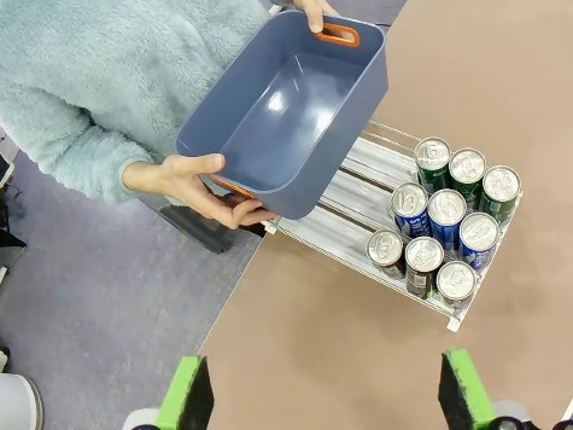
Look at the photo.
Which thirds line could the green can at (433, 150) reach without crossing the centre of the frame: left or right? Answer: right
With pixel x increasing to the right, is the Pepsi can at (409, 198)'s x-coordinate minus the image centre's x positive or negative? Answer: positive
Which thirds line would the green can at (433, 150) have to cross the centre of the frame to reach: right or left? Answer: left
